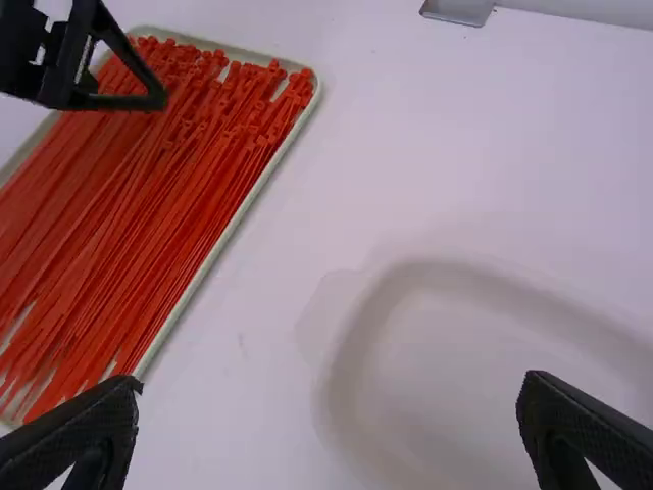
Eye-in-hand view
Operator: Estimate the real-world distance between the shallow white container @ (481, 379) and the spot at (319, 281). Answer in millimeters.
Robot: 126
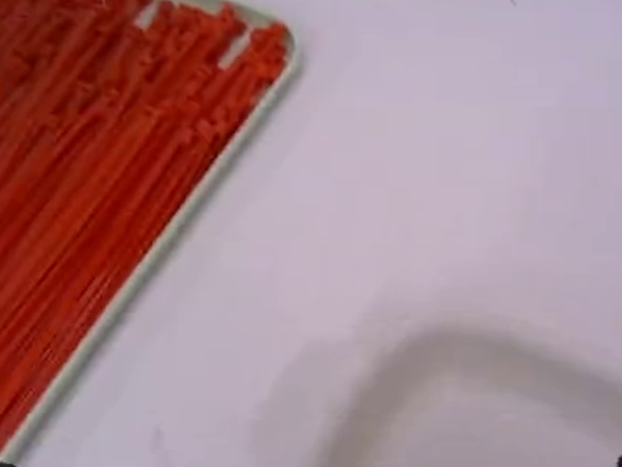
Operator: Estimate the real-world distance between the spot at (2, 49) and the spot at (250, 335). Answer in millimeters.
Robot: 251
